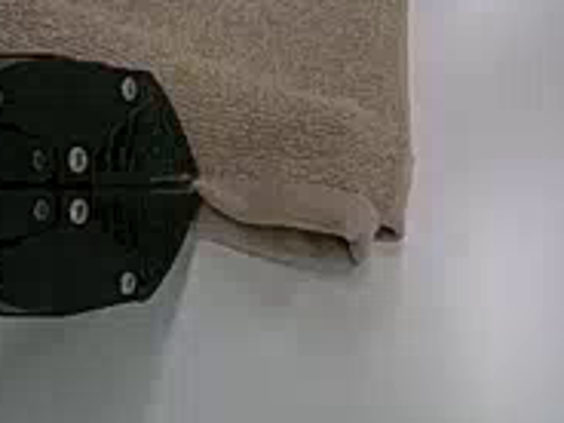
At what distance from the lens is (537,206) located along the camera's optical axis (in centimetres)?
29.0

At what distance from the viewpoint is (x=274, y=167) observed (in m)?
0.23

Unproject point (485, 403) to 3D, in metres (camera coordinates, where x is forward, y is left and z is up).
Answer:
(0.219, -0.069, -0.065)

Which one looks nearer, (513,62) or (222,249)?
(222,249)

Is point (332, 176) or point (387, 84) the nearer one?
point (332, 176)

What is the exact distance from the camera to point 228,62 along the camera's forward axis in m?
0.25

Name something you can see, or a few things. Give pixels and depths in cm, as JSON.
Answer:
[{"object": "towel", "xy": [265, 13], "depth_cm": 27.9}]

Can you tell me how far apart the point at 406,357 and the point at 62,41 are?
15.1 centimetres

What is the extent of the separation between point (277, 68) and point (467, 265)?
107 millimetres

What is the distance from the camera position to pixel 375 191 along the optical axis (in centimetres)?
24.7

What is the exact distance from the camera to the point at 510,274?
258mm

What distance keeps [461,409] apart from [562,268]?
0.311 feet

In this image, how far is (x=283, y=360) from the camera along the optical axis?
0.20 meters

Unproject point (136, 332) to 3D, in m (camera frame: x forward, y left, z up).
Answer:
(0.189, 0.037, -0.032)

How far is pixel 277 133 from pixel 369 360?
3.36 inches

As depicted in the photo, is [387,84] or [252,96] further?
[387,84]

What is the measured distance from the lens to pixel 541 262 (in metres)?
0.27

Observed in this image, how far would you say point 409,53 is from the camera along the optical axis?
1.020ft
